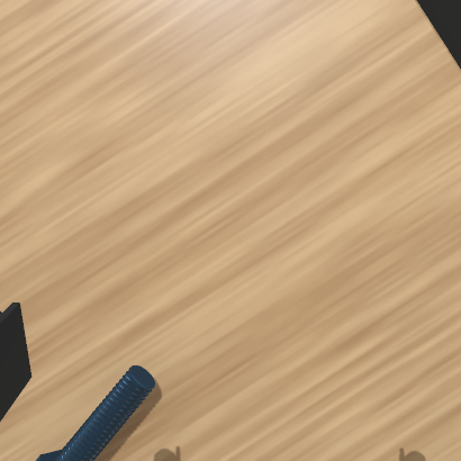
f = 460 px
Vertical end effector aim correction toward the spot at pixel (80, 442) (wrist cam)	down
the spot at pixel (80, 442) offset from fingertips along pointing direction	8.8 centimeters
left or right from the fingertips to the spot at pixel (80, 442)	left
